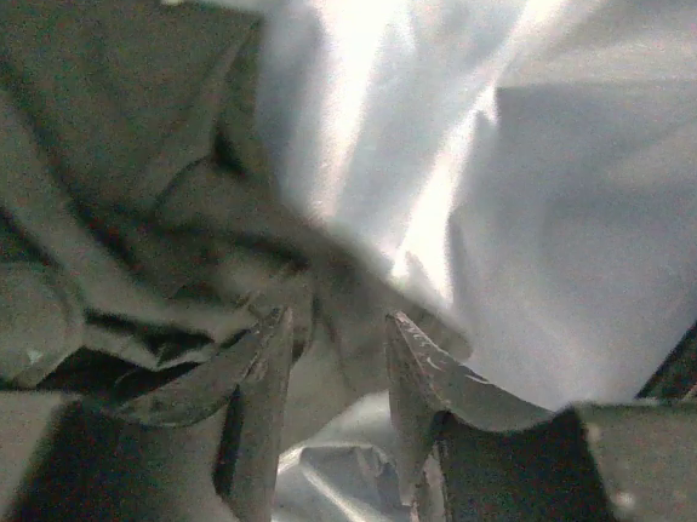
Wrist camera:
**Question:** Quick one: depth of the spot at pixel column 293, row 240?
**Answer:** That's 21.0 cm.

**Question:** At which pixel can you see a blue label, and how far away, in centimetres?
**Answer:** There isn't a blue label in this view.

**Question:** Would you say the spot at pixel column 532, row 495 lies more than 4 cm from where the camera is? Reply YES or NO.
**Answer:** YES

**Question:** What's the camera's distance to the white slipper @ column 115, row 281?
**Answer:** I can't spot any white slipper.

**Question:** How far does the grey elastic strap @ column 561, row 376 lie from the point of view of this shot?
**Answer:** I don't see the grey elastic strap anywhere in the frame.

